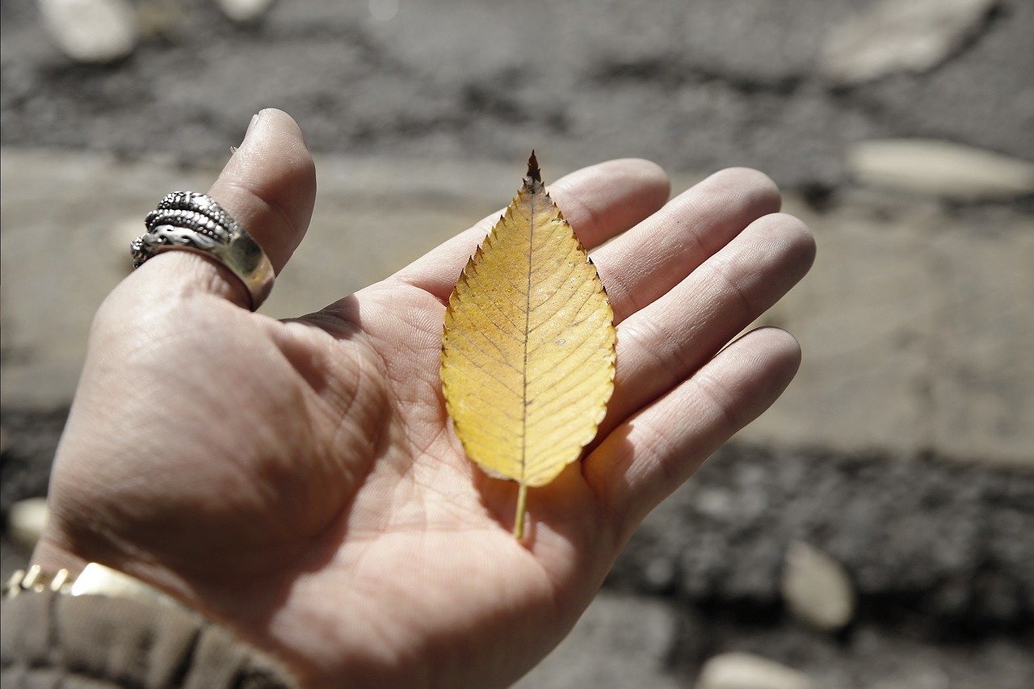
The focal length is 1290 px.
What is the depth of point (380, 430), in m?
0.24
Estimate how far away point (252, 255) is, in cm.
23.2
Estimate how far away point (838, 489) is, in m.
0.31
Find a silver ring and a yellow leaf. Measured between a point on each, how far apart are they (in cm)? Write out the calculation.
Silver ring: pixel (205, 240), depth ≈ 22.8 cm
Yellow leaf: pixel (528, 346), depth ≈ 24.3 cm
Offset across the image ≈ 6.0 cm
Depth offset = 24.3 - 22.8 = 1.5 cm
Distance = sqrt(offset across the image^2 + depth offset^2) = sqrt(6.0^2 + 1.5^2) = 6.2 cm
